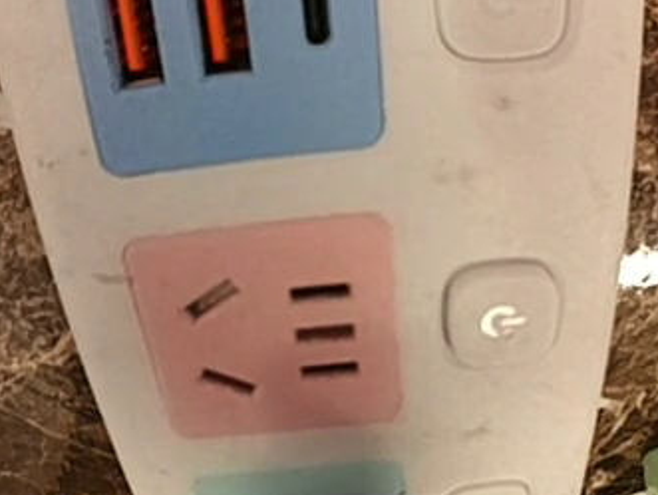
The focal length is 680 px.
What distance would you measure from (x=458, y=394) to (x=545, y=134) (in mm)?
40

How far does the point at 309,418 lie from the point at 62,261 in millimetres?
41

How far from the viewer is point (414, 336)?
0.298 feet

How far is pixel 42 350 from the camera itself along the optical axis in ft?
0.414

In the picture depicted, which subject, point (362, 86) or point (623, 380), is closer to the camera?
point (362, 86)

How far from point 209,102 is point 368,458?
0.058m

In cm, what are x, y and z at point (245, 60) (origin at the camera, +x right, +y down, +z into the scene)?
(-0.9, -2.1, 7.3)

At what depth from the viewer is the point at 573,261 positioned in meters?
0.087

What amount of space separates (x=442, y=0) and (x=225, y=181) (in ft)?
0.106

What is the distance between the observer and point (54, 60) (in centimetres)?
7.2

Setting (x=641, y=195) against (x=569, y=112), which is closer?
(x=569, y=112)

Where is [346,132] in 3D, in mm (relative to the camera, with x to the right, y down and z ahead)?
(2, -13, 77)

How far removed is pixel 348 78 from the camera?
0.244 feet

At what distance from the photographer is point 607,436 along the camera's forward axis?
0.468 ft

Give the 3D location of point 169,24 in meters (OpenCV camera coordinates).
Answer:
(-0.017, -0.024, 0.070)

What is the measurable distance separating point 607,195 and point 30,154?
7.2 centimetres

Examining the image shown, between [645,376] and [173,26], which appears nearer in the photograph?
[173,26]

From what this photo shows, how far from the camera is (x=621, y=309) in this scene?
0.127 metres

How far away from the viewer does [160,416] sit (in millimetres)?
96

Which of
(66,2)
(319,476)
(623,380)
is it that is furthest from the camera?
(623,380)

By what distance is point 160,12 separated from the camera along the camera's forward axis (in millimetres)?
70

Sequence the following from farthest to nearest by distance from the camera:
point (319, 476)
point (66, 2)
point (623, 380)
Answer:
point (623, 380) → point (319, 476) → point (66, 2)
